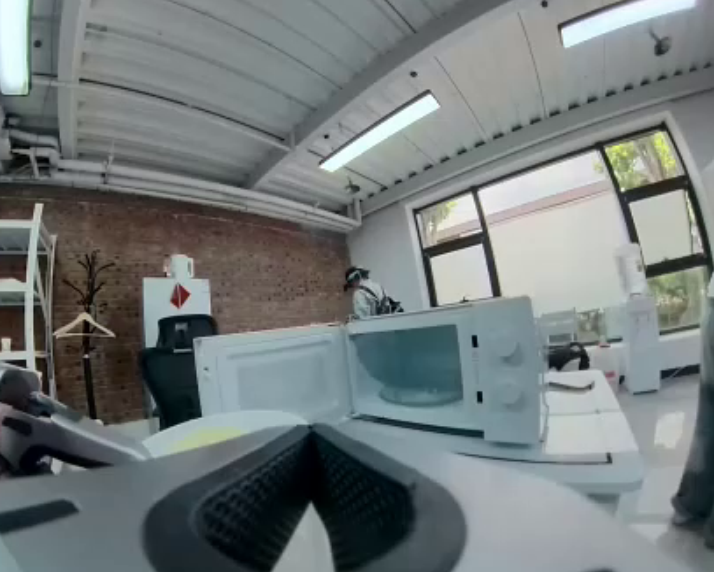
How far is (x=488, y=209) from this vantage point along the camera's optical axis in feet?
10.051

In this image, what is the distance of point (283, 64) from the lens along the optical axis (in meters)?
1.476

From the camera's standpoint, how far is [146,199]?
78.49 inches

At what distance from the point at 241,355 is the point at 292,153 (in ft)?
7.359

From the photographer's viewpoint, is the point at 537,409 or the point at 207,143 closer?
the point at 537,409

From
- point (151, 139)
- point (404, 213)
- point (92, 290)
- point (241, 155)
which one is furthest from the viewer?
point (404, 213)

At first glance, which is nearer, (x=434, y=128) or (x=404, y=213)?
(x=434, y=128)

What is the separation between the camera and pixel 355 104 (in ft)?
5.843

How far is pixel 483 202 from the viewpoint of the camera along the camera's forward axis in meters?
3.104

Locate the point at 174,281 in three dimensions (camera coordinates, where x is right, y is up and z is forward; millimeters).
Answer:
(-1295, 40, 1612)

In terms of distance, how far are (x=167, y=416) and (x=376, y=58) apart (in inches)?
101.82

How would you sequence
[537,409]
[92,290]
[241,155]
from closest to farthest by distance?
[537,409]
[92,290]
[241,155]

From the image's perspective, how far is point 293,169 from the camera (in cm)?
273.4

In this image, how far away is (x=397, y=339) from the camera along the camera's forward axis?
780mm

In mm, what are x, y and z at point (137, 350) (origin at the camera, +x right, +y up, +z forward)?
(-1819, -538, 1717)

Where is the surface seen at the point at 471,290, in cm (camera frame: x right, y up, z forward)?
(138.2, -4.7, 315.4)

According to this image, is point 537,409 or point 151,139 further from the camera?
point 151,139

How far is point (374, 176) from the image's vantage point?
3.242m

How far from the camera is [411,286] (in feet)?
11.330

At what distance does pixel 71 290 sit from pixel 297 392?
2317mm

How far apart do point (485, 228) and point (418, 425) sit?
3084 mm

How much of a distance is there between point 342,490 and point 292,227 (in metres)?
3.503

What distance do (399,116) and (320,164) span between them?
31.79 inches
